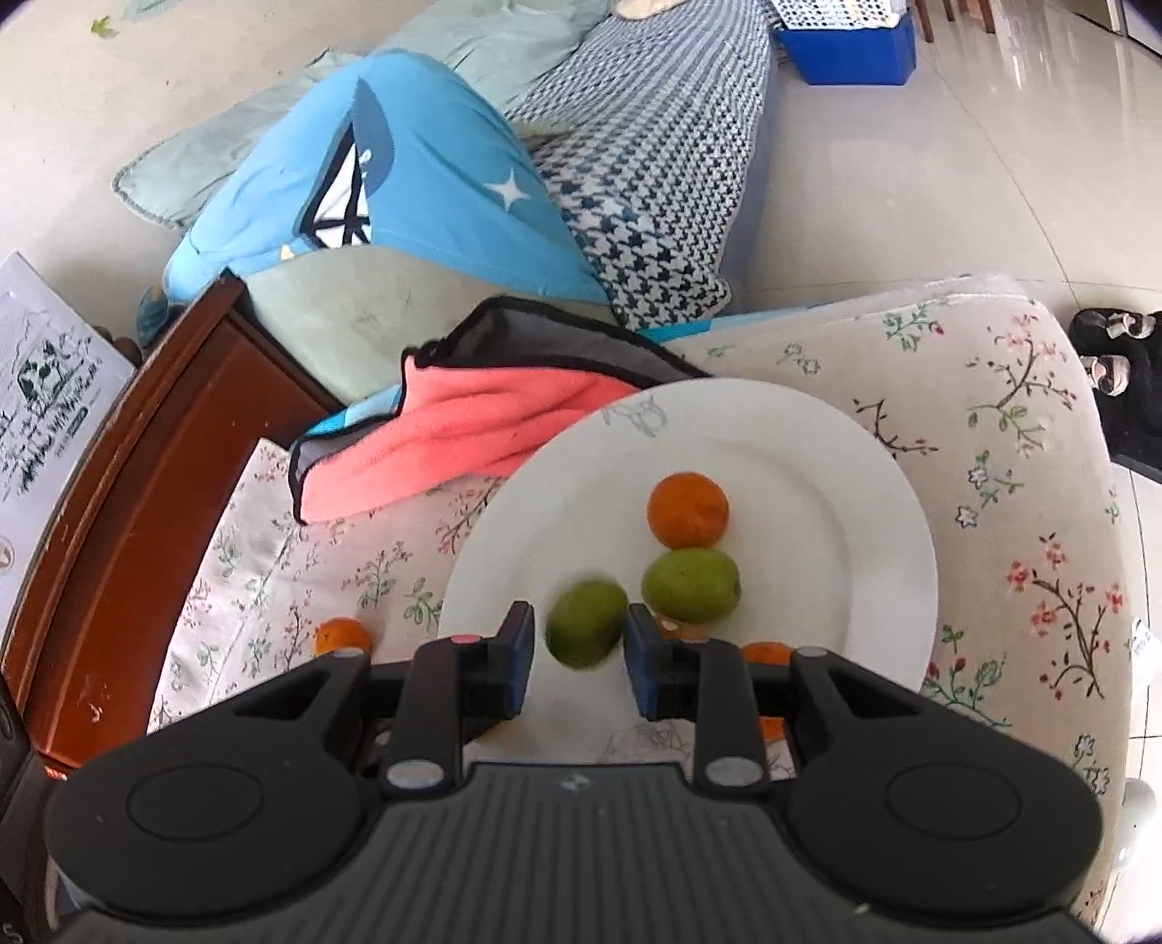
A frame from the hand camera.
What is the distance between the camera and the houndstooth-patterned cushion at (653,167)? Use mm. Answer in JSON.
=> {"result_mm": 461}
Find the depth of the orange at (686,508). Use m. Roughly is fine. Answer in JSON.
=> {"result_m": 0.20}
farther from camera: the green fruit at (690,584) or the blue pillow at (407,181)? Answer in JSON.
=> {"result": "blue pillow"}
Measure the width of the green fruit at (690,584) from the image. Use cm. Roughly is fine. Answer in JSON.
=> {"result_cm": 4}
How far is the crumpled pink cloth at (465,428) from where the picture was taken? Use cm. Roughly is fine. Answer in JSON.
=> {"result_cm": 31}
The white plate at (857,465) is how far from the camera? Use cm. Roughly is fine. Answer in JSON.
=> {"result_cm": 18}
